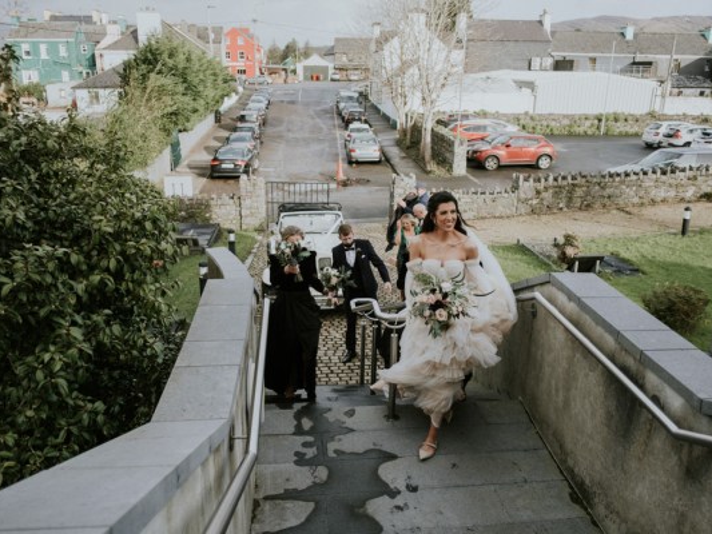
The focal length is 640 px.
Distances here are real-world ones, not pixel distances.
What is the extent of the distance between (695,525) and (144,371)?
4.20m

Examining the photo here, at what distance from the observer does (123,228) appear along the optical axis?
17.3 feet

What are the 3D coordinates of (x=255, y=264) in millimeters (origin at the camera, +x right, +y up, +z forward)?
(-2585, 51, 16560)

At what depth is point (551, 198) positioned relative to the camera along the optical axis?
2218 cm

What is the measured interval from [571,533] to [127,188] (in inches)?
185

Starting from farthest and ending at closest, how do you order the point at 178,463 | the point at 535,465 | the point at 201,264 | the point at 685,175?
the point at 685,175 > the point at 201,264 > the point at 535,465 > the point at 178,463

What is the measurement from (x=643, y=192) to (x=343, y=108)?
30626 millimetres

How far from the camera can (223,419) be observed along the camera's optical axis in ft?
11.3

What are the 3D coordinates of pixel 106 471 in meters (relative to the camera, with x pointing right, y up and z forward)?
(-1.00, -0.82, 2.57)

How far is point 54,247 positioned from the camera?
16.0ft

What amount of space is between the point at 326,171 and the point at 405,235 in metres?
21.5

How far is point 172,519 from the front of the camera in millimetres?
2679

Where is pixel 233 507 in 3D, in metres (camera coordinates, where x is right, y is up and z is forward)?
(-0.57, -1.13, 3.00)

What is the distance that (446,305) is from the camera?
549 centimetres

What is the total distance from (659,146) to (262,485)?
38972 mm

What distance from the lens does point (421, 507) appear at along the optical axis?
473 centimetres

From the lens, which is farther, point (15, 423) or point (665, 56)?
point (665, 56)

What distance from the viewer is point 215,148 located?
37.4m

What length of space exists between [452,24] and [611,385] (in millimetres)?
31351

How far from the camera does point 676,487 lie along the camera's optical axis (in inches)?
147

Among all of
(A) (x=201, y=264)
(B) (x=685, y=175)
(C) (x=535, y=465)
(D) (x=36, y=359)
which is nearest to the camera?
(D) (x=36, y=359)

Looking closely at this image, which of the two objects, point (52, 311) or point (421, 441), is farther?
point (421, 441)

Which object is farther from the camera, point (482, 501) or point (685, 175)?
point (685, 175)
